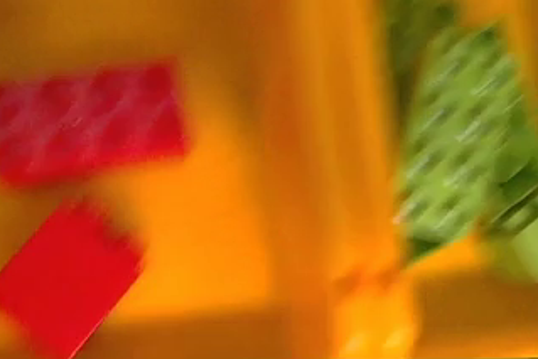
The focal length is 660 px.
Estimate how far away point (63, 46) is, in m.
0.23
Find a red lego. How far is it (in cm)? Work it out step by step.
Position in the image: (69, 275)
Opposite edges: (24, 327), (112, 229)
Span in the image = sqrt((112 - 24)^2 + (327 - 229)^2) = 132 px
Physical span: about 3.8 cm
Distance = focal length * physical span / span in the image = 660 * 3.8 / 132 = 19.0 cm
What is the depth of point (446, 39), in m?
0.22
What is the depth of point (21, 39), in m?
0.22
